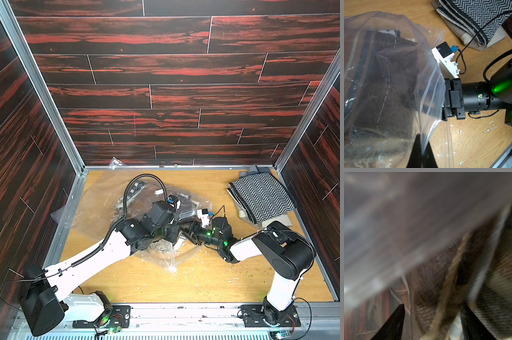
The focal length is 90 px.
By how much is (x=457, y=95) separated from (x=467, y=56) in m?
0.278

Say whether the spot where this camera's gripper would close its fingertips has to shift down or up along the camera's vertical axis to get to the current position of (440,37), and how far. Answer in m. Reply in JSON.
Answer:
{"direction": "up", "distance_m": 0.225}

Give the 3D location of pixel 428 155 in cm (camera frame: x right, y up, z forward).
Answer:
(0.0, -4.9, 6.9)

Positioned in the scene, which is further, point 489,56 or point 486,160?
point 489,56

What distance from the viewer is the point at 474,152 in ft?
0.993

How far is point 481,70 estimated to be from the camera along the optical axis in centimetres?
39.5

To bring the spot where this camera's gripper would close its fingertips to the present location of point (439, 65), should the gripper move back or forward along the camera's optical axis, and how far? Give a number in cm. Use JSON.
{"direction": "forward", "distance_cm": 11.6}

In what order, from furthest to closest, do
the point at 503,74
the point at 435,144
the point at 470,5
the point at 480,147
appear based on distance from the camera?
the point at 470,5, the point at 480,147, the point at 435,144, the point at 503,74

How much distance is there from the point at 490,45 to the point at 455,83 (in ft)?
1.208

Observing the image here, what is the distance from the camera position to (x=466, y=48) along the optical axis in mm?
404

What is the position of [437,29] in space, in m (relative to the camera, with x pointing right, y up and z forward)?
(0.035, 0.209, 0.389)

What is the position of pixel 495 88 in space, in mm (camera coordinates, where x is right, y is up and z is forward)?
(109, -7, 166)

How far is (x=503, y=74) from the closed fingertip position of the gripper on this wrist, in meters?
0.148

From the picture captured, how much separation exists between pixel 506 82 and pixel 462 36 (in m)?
0.287

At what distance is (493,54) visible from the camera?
1.450 feet

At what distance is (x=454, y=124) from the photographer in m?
0.307

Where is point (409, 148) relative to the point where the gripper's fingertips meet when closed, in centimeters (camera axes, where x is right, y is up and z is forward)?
(-3.5, -9.5, 12.8)

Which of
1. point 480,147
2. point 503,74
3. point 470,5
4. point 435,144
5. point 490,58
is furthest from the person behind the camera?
point 490,58

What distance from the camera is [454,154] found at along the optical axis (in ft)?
0.928

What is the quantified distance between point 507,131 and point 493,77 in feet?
0.974

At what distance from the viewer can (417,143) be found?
0.078 meters

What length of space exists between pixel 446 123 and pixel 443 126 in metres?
0.012

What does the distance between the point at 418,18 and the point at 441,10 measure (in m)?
0.090

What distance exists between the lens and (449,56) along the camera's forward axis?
20.6cm

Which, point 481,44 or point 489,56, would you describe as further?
point 489,56

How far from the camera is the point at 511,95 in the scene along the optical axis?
0.493 ft

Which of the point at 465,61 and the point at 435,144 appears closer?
the point at 435,144
